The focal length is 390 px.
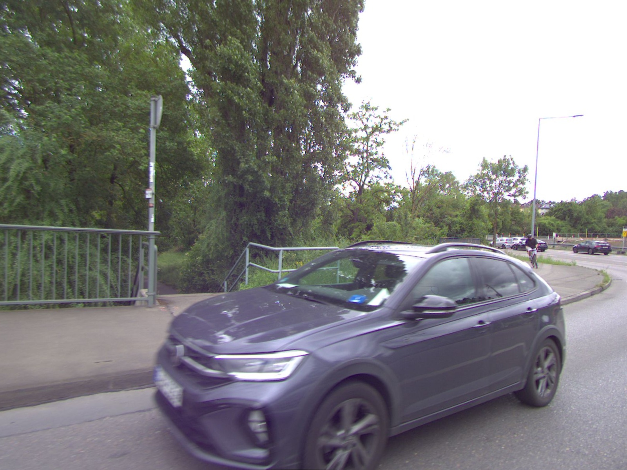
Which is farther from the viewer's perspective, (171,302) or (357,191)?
(357,191)

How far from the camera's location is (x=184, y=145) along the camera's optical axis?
491 inches

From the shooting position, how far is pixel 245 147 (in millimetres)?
10370

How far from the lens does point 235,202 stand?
11697 millimetres

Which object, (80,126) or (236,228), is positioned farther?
(236,228)

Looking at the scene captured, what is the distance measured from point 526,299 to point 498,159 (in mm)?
38461

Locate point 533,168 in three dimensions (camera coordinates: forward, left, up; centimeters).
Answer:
(3262, -1797, 523)

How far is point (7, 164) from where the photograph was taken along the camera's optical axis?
6526 millimetres

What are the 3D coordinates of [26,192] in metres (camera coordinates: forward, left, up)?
(7.12, 5.48, 0.79)

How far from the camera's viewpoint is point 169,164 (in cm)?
1394

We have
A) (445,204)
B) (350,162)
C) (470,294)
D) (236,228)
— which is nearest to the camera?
(470,294)

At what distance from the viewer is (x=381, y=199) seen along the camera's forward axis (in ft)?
110

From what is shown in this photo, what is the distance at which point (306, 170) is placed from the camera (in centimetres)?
1193

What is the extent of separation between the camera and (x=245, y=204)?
444 inches

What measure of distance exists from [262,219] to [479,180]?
31145 mm

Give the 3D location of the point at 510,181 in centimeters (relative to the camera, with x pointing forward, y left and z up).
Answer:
(3758, -1860, 488)

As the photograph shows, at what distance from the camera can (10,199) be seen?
666 cm

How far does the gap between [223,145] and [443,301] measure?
28.2 feet

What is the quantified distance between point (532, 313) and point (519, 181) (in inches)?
1555

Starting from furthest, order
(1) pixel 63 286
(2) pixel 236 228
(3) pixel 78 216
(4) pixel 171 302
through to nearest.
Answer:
1. (2) pixel 236 228
2. (3) pixel 78 216
3. (1) pixel 63 286
4. (4) pixel 171 302

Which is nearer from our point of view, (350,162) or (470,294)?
(470,294)

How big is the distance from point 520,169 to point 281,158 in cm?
3417

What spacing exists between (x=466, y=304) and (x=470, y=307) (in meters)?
0.07
